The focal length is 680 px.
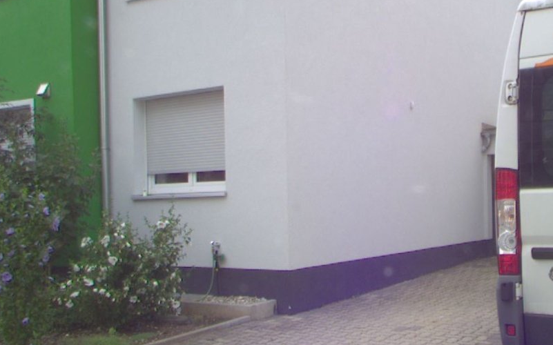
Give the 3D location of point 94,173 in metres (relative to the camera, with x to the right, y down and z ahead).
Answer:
(-2.48, 0.03, 9.84)

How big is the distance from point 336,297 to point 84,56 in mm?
4716

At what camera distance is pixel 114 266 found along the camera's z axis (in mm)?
7258

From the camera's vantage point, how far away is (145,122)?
32.5ft

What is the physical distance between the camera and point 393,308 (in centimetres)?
827

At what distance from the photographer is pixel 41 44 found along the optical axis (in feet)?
33.3

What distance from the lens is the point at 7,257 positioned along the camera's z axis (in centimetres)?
646

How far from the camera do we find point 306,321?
7505 mm

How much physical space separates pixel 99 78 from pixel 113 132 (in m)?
0.76

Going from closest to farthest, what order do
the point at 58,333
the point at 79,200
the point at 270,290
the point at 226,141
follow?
the point at 58,333 → the point at 270,290 → the point at 226,141 → the point at 79,200

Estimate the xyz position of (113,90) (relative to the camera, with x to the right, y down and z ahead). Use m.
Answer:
(-2.25, -1.10, 10.00)

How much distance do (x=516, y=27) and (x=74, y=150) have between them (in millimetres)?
5519

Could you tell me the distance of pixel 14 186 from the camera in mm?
7895

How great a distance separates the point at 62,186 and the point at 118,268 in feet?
6.11

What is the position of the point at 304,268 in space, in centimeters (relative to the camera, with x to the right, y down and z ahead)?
(35, 112, 821)

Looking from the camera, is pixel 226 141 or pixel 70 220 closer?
pixel 70 220

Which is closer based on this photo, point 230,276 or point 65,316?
point 65,316

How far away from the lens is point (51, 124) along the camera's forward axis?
9961 millimetres

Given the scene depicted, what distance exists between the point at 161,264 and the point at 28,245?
62.3 inches

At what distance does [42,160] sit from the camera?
335 inches

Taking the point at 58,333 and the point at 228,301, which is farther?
the point at 228,301

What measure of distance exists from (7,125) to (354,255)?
15.4 ft

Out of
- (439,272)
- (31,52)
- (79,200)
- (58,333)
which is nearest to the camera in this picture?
(58,333)
